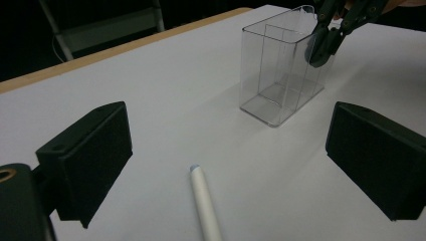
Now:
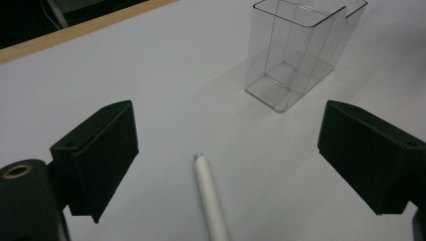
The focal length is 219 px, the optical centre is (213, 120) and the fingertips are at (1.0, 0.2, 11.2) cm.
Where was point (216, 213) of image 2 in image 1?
[211, 221]
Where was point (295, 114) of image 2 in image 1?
[289, 129]
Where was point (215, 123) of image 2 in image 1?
[211, 137]
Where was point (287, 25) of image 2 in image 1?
[275, 45]
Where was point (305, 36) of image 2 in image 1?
[290, 53]
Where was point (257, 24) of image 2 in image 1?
[247, 45]
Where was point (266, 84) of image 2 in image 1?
[260, 102]
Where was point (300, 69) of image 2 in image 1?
[289, 86]
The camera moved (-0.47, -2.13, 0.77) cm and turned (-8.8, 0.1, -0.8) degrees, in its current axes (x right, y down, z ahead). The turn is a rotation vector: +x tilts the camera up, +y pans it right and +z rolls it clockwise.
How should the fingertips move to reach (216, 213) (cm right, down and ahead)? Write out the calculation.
Same point in image 1: (211, 221)
Lens distortion: small
With the camera's turn undone = (211, 221) rotated by (8.8, -0.1, 0.8) degrees = (210, 183)
Shift in y = 183 - 213 = -30 px
Pixels from centre = 183 - 120 = 63 px
Depth = (focal length * move down - pixels from centre * move ahead) / shift = (219 * (-2.13) - 63 * 0.77) / (-30) = (-466.47 - 48.51) / (-30) = -514.98 / (-30) = 17.2 cm
Right of the camera = (x - centre x) * depth / focal length = (216 - 213) * 17.2 / 219 = 0.2 cm
Down from the camera = (y - centre y) * depth / focal length = (213 - 120) * 17.2 / 219 = 7.3 cm
Offset = (right, down, depth) - fingertips = (0.2, 7.3, 17.2) - (1.0, 0.2, 11.2) = (-0.8, 7.1, 6.0) cm
Would closing now pinch that exact spot? no
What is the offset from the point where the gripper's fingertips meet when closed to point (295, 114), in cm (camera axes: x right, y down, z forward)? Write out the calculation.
Same point in image 1: (289, 129)
Lens distortion: small
With the camera's turn undone = (289, 129) rotated by (8.8, -0.1, 0.8) degrees = (289, 96)
Shift in y = 96 - 114 = -18 px
Pixels from centre = 96 - 120 = -24 px
Depth = (focal length * move down - pixels from centre * move ahead) / shift = (219 * (-2.13) - (-24) * 0.77) / (-18) = (-466.47 - (-18.48)) / (-18) = -447.99 / (-18) = 24.9 cm
Right of the camera ~ 9.5 cm
Down from the camera ~ -0.7 cm
Offset = (right, down, depth) - fingertips = (9.5, -0.7, 24.9) - (1.0, 0.2, 11.2) = (8.5, -0.9, 13.7) cm
Would closing now pinch that exact spot? no
